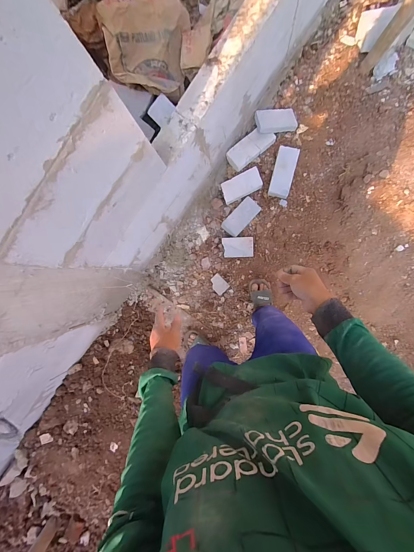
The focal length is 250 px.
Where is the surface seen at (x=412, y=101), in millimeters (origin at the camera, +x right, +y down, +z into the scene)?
(907, -763, 1084)

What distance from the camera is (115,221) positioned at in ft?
2.75

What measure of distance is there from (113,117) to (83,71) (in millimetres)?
117

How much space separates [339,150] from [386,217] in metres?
0.41

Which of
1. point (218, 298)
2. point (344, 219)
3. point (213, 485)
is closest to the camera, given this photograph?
point (213, 485)

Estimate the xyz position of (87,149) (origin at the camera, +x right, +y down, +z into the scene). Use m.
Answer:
(-0.253, -0.269, 0.561)

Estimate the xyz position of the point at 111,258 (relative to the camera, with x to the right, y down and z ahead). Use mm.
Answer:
(-359, -64, 978)

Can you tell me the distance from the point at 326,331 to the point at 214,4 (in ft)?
4.56

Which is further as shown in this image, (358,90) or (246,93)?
(358,90)

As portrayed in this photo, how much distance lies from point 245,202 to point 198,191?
251 mm

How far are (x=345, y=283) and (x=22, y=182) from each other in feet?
4.05

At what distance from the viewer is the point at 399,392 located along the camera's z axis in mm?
334

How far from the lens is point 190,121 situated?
2.895ft

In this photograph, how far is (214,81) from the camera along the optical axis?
0.87 metres

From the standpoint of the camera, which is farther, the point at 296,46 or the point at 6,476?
the point at 6,476

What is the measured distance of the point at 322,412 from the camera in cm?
26.7

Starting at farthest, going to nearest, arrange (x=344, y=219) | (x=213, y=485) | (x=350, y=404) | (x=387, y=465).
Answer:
(x=344, y=219) → (x=350, y=404) → (x=213, y=485) → (x=387, y=465)

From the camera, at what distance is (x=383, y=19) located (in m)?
1.08

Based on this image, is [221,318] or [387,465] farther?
[221,318]

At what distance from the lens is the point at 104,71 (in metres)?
1.14

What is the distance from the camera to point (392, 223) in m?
1.06

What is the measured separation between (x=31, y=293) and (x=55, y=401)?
38.26 inches

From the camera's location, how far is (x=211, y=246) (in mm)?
1391
